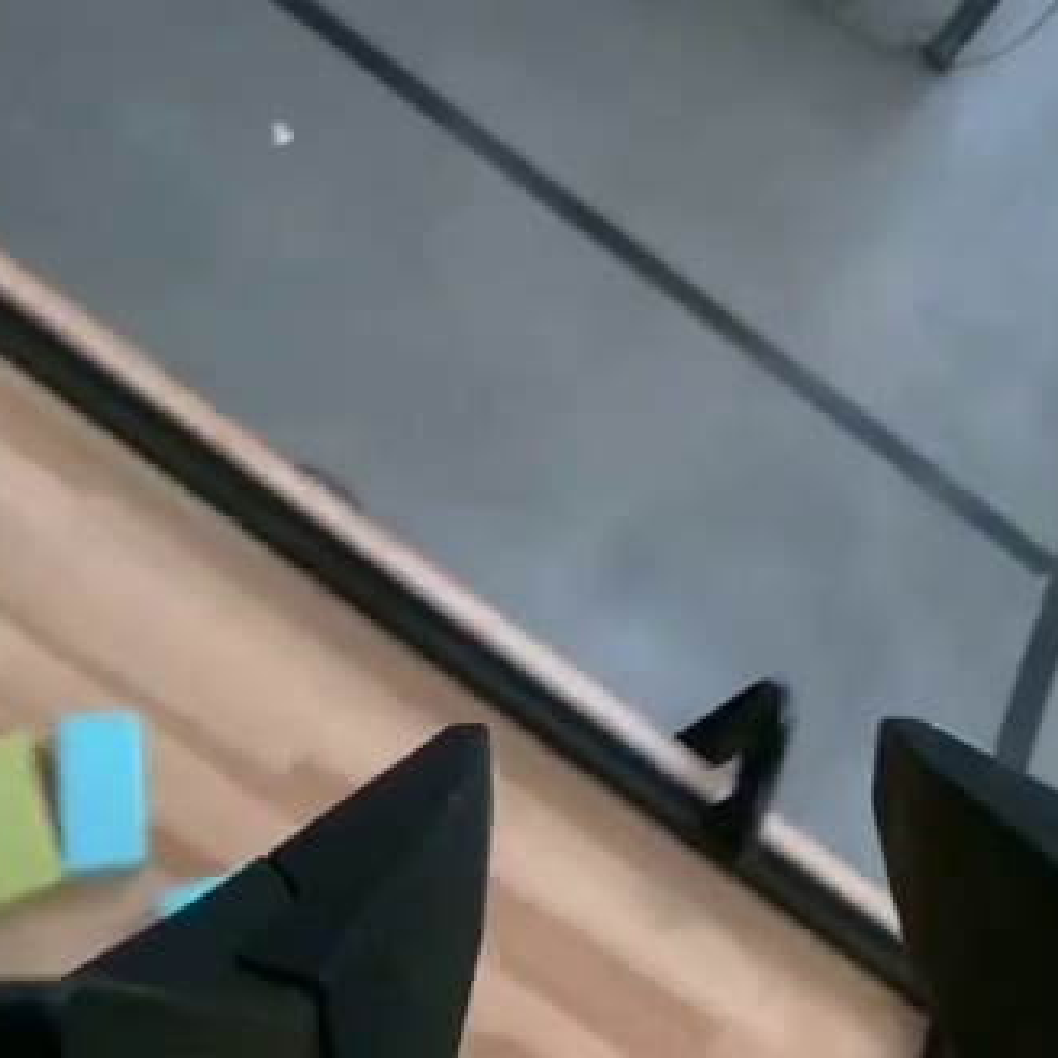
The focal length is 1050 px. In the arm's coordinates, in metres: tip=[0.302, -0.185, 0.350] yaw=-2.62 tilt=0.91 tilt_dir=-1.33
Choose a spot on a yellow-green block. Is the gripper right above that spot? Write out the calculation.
Yellow-green block: at (1, 817)
Where the gripper would land: (309, 1050)
Gap right in the image: about -0.126 m
Gap up in the image: about 0.074 m
Image right, in the arm's axes = (cos(yaw), sin(yaw)) = (cos(-2.62), sin(-2.62)) = (-0.867, -0.498)
Image up, in the arm's axes = (-sin(yaw), cos(yaw)) = (0.498, -0.867)
Move = gap right * image right + gap up * image up = -0.126 * (-0.867, -0.498) + 0.074 * (0.498, -0.867) = (0.146, -0.001) m
Target = tip + move = (0.302, -0.185) + (0.146, -0.001) = (0.448, -0.186) m
Distance to move = sqrt(0.146^2 + (-0.001)^2) = 0.146 m
Lined up (within 0.02 m)? 0.146 >= 0.02, so no
